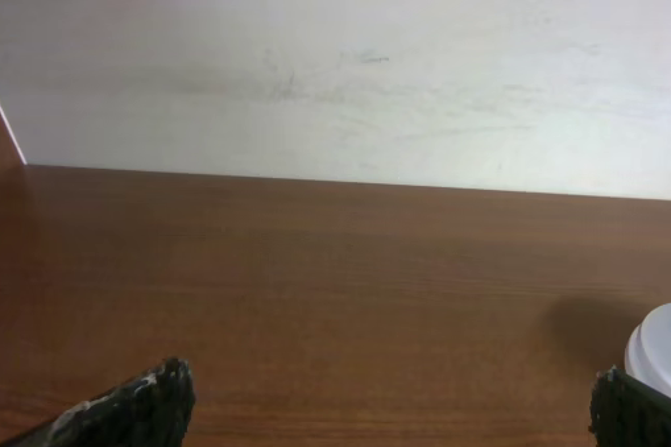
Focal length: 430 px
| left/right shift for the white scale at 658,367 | right 174 millimeters |
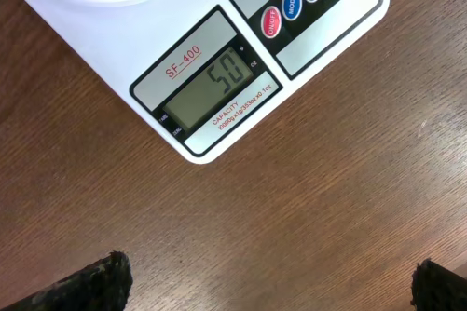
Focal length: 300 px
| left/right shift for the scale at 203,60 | left 40 millimeters |
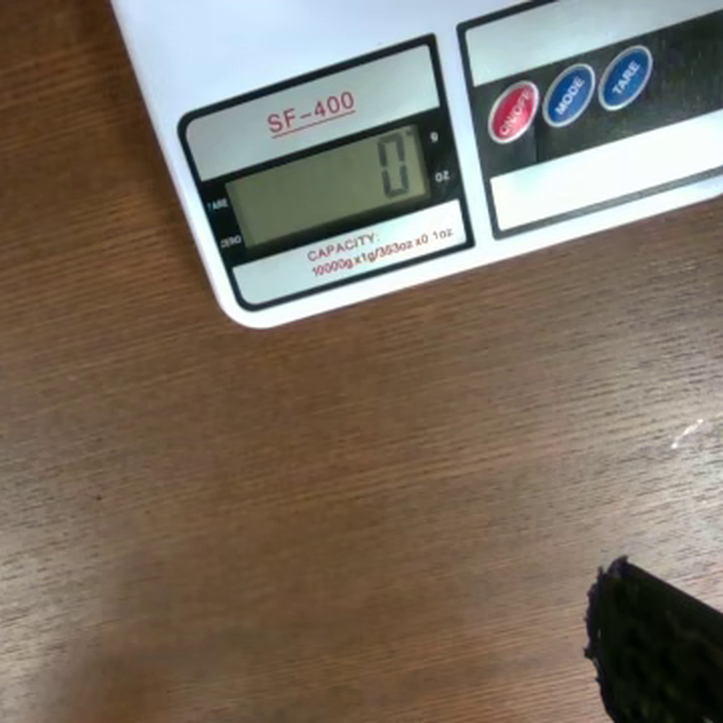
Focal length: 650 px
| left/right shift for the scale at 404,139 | right 29 millimeters |
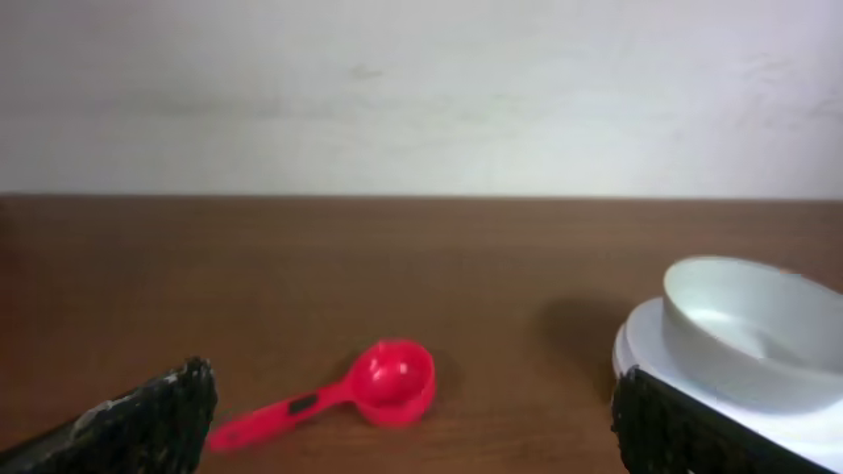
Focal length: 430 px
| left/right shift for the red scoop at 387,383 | left 25 millimeters |
